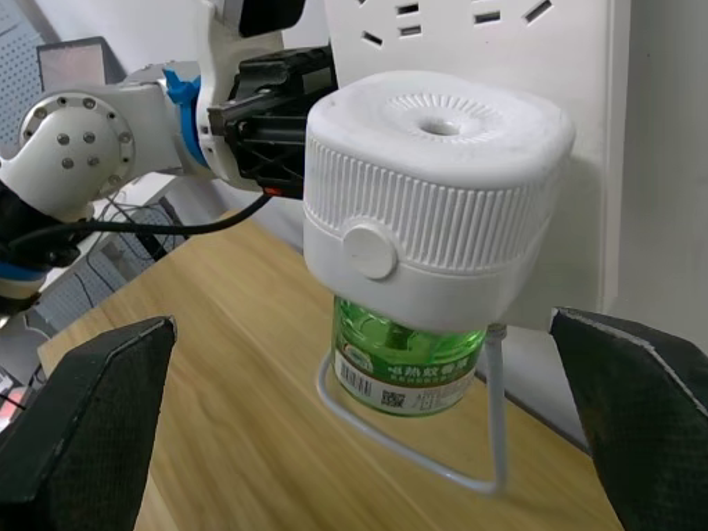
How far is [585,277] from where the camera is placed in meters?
0.16

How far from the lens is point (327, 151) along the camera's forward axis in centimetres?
11.5

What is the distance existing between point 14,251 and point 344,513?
264mm

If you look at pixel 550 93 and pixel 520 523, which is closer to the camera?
pixel 550 93

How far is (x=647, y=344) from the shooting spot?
79 millimetres

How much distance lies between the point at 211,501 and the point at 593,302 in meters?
0.33

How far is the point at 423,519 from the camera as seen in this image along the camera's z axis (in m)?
0.35

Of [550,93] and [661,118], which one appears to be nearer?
[550,93]

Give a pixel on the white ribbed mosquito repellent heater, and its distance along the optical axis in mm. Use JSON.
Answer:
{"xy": [435, 208], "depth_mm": 105}

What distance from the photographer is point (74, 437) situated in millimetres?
61

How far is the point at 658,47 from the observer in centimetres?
19.6

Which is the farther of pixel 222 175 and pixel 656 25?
pixel 222 175

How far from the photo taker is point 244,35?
0.711ft

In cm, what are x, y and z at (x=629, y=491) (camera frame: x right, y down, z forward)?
(4.1, 3.4, 8.1)

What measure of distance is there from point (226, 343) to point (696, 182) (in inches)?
15.71

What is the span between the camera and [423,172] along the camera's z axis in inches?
4.04

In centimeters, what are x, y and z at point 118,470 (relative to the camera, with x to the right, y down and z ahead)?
(-3.3, 2.8, 7.2)
